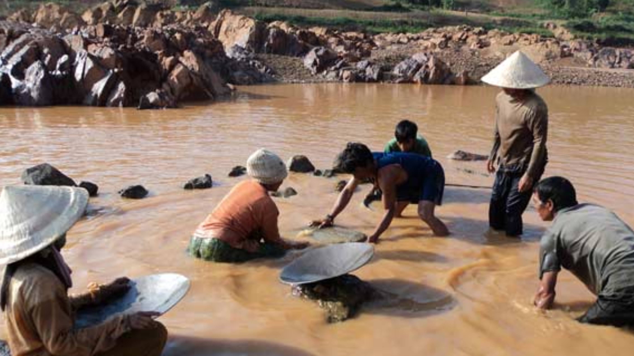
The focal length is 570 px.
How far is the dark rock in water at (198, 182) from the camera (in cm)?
758.2
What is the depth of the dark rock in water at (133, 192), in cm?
712.5
